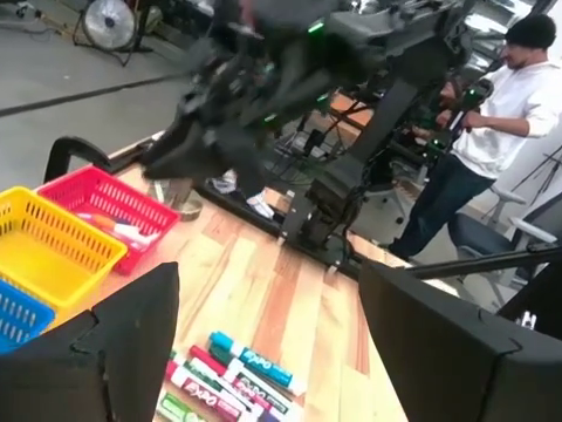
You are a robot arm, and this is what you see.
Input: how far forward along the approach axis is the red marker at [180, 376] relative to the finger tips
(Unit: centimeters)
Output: approximately 20.4cm
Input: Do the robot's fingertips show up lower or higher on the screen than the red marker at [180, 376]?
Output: higher
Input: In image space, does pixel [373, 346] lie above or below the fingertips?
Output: below
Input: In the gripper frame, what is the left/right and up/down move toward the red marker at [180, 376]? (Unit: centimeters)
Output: left 6.9cm, down 22.6cm
